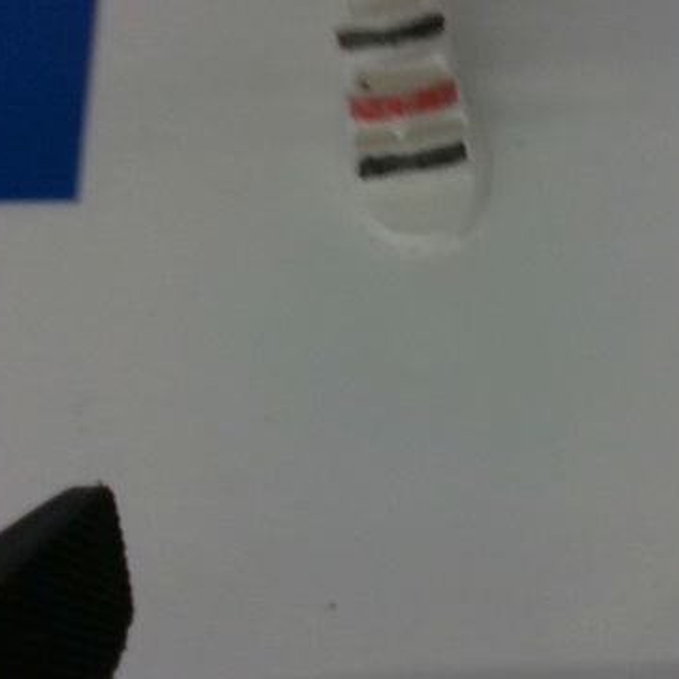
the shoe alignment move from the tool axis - left: 12 millimeters and up: 37 millimeters
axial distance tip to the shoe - 213 millimeters
